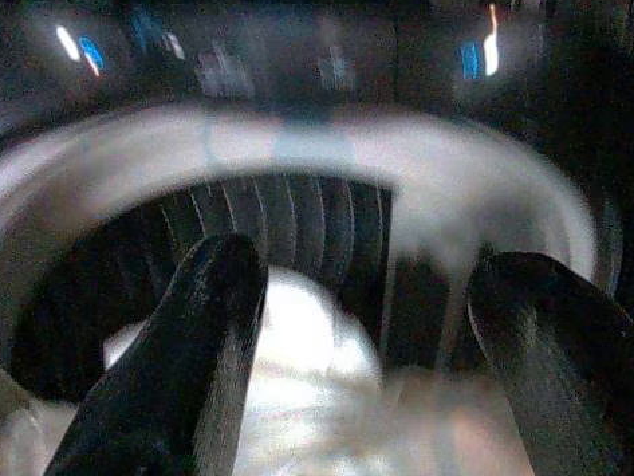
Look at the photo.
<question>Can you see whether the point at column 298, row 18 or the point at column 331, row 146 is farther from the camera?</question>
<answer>the point at column 331, row 146</answer>
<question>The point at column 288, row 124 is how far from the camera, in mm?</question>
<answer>423 millimeters</answer>
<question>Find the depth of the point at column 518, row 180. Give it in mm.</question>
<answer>410 millimeters</answer>
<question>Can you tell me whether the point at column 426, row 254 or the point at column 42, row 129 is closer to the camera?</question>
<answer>the point at column 42, row 129</answer>
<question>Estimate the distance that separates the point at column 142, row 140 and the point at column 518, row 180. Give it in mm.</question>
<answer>310 millimeters</answer>
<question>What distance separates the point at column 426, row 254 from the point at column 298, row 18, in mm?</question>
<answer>262 millimeters</answer>
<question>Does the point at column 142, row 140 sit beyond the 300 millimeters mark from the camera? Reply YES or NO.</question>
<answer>YES</answer>
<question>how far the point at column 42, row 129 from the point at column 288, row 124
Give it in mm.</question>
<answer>191 millimeters</answer>
